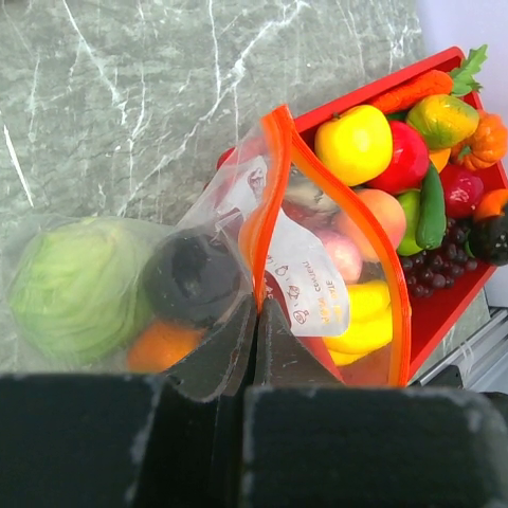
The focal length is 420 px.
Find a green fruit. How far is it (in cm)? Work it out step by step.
Position in the image: (409, 200)
Edge pixels: (409, 191), (409, 255)
Size in the image = 255 - 191 = 64 px
True size ≈ 7.9 cm
Depth = focal length × true size / size in the image = 420 × 7.9 / 64 = 51.8 cm
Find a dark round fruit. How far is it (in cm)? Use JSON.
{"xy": [439, 280], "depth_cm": 52.4}
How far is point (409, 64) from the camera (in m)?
0.619
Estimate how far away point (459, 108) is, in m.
0.487
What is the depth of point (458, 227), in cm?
55.2
